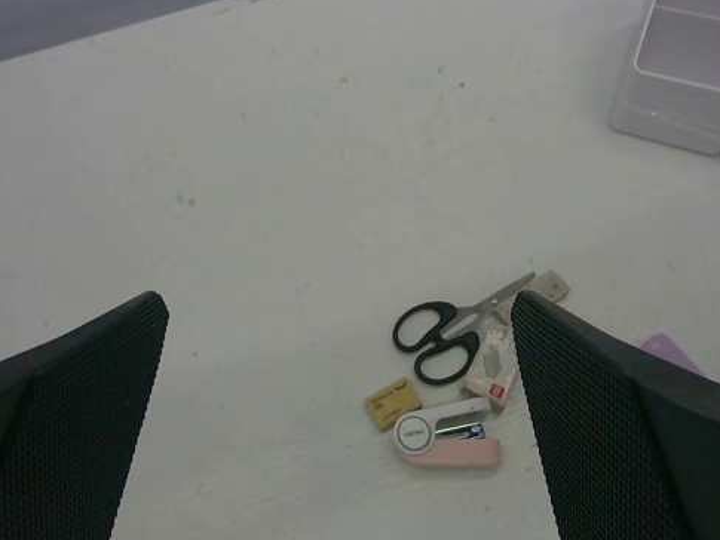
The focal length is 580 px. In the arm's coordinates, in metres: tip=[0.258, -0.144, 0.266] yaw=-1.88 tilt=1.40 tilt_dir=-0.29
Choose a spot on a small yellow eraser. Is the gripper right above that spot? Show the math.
Small yellow eraser: at (395, 401)
Where the gripper would land: (384, 487)
Gap right in the picture ≈ 0.009 m
Gap up in the picture ≈ 0.051 m
Picture right, in the arm's axes = (cos(yaw), sin(yaw)) = (cos(-1.88), sin(-1.88)) = (-0.304, -0.953)
Picture up, in the arm's axes = (-sin(yaw), cos(yaw)) = (0.953, -0.304)
Move = gap right * picture right + gap up * picture up = 0.009 * (-0.304, -0.953) + 0.051 * (0.953, -0.304) = (0.046, -0.024) m
Goal = tip + move = (0.258, -0.144) + (0.046, -0.024) = (0.304, -0.168) m
Length of the move = sqrt(0.046^2 + (-0.024)^2) = 0.052 m
Lined up (within 0.02 m)? 0.052 >= 0.02, so no
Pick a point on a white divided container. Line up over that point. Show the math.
White divided container: at (713, 45)
Where the gripper would land: (384, 487)
Gap right in the picture ≈ 0.260 m
Gap up in the picture ≈ 0.296 m
Picture right, in the arm's axes = (cos(yaw), sin(yaw)) = (cos(-1.88), sin(-1.88)) = (-0.304, -0.953)
Picture up, in the arm's axes = (-sin(yaw), cos(yaw)) = (0.953, -0.304)
Move = gap right * picture right + gap up * picture up = 0.260 * (-0.304, -0.953) + 0.296 * (0.953, -0.304) = (0.203, -0.338) m
Goal = tip + move = (0.258, -0.144) + (0.203, -0.338) = (0.461, -0.482) m
Length of the move = sqrt(0.203^2 + (-0.338)^2) = 0.394 m
Lined up before the move (within 0.02 m)? 0.394 >= 0.02, so no
